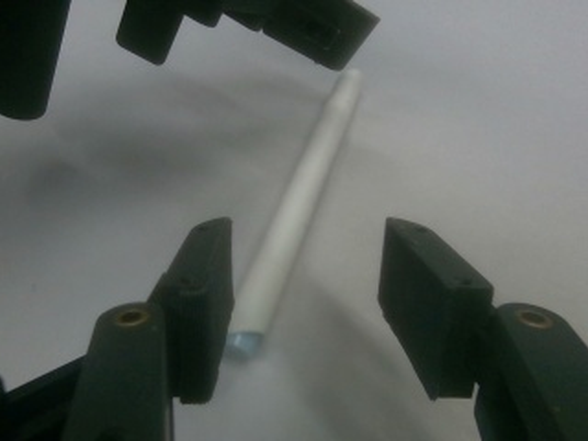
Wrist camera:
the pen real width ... 1.3 cm
